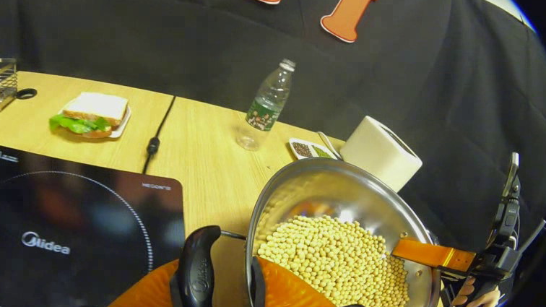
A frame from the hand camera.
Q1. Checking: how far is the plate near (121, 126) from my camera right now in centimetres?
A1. I'd say 35.0 centimeters.

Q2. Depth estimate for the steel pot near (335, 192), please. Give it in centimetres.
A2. Its depth is about 28.7 centimeters.

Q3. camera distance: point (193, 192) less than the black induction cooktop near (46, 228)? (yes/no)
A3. no

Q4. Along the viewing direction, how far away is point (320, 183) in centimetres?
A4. Roughly 27.3 centimeters.

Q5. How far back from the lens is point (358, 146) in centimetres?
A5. It's about 64.3 centimeters away.

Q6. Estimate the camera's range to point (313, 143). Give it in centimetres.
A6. It's roughly 67.2 centimeters from the lens.

